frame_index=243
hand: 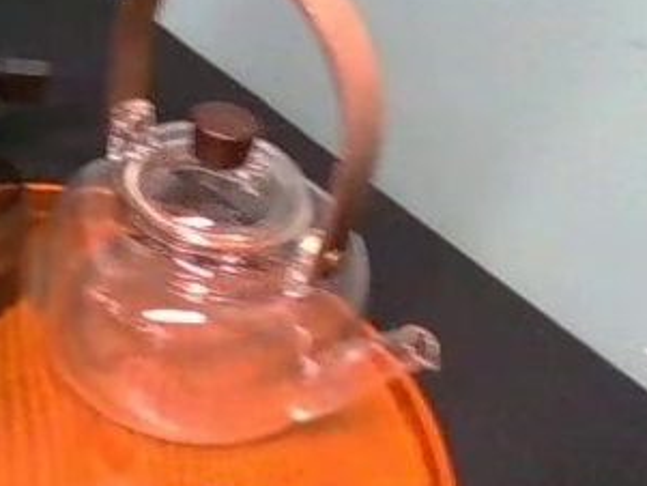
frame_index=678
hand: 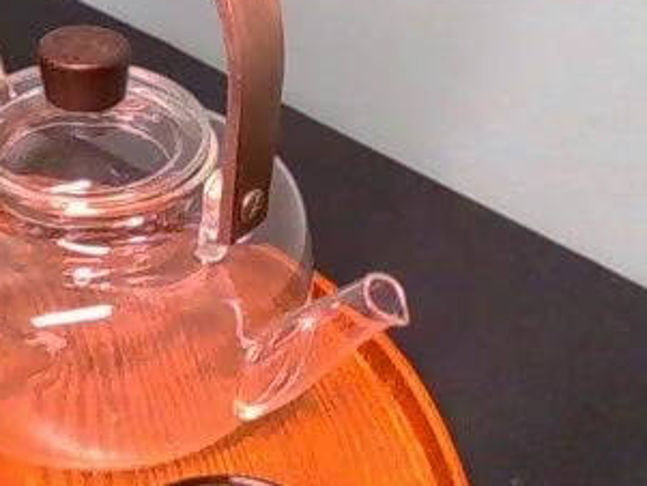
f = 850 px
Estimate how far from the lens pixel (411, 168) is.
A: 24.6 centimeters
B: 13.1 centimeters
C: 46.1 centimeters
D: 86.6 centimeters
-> C
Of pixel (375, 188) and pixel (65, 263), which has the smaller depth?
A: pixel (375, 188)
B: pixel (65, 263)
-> B
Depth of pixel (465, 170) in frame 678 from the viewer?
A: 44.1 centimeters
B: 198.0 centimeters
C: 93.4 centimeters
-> A
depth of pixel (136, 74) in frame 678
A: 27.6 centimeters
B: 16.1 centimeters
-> A
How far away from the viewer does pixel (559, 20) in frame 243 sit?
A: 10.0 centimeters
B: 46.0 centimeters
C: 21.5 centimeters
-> B
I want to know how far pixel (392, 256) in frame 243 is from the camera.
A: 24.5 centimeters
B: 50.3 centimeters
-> B
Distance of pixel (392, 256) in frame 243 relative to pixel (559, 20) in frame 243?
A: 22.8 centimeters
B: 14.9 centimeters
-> B
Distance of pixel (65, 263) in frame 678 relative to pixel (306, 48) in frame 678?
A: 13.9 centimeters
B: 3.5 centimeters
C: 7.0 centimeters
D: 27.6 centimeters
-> D
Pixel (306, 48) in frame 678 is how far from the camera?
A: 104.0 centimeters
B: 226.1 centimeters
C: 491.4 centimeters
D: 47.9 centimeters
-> D
